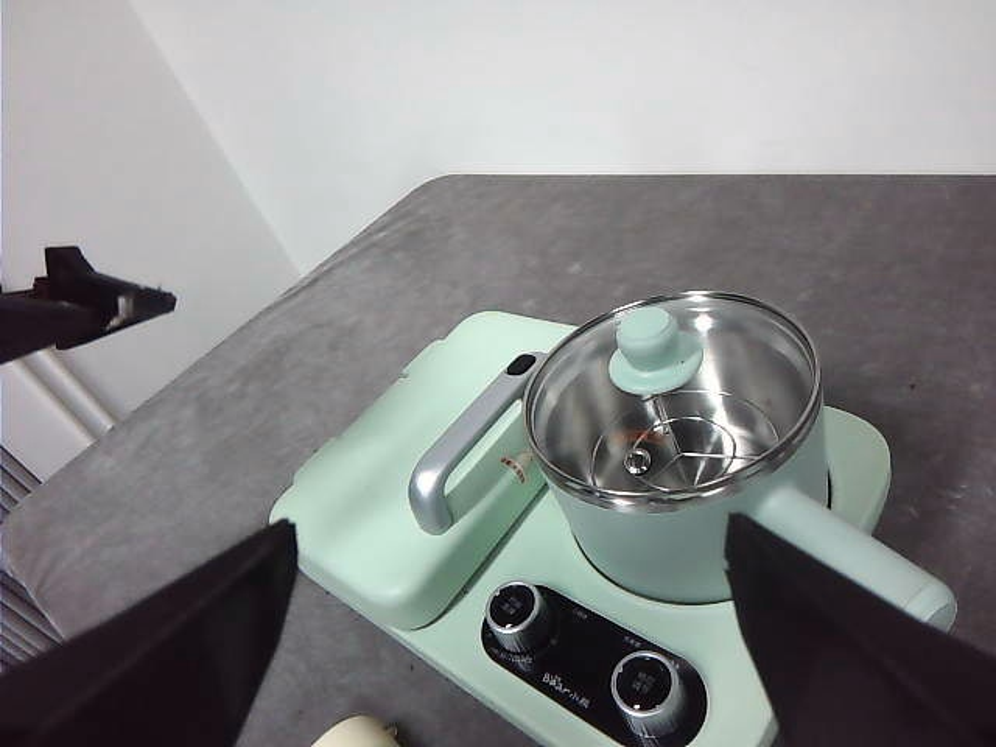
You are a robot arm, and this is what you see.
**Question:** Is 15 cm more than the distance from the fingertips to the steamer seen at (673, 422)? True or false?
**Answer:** False.

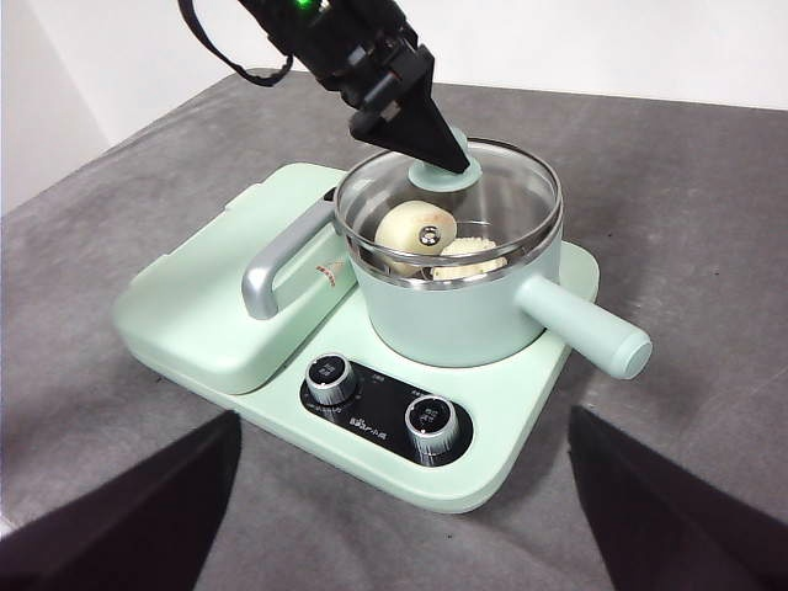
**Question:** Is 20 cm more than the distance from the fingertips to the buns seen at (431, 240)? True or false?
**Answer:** False.

